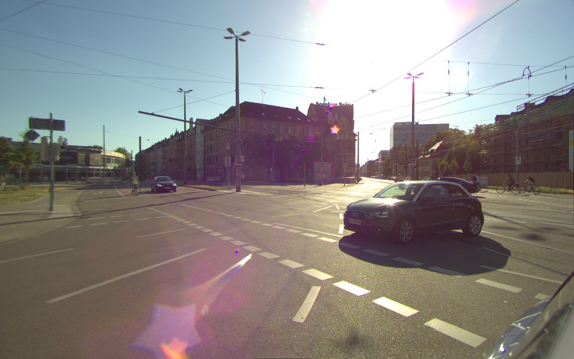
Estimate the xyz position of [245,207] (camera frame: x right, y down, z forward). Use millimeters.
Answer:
(-1755, 1426, 13970)

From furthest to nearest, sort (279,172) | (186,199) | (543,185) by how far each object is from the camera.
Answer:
(279,172) → (543,185) → (186,199)

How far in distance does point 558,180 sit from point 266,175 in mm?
54054

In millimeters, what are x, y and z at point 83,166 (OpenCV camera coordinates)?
(-41961, -1924, 62496)

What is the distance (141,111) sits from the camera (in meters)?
22.2

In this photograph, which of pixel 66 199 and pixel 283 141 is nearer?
pixel 66 199

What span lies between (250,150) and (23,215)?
200 feet

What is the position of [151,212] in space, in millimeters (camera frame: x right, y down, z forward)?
(-5607, 1503, 12660)

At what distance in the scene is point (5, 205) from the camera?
14797 mm

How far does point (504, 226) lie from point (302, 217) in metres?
6.01

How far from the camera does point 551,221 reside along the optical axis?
32.0 feet

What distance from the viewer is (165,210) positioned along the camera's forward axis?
1338 cm

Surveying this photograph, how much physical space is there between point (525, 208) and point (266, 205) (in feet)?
39.1

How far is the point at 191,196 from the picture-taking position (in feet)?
70.4

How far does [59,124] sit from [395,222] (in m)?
16.0

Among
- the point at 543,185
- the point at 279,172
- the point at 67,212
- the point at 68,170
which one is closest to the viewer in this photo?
the point at 67,212

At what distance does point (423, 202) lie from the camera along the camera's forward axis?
6.93 meters

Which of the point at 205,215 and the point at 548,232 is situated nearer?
the point at 548,232

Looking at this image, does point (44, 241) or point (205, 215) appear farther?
point (205, 215)

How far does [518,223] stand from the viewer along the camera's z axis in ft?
30.1

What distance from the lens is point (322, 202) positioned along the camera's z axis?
1673 cm

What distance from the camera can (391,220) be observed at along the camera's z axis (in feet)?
21.6

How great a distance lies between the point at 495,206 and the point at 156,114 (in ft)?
74.1
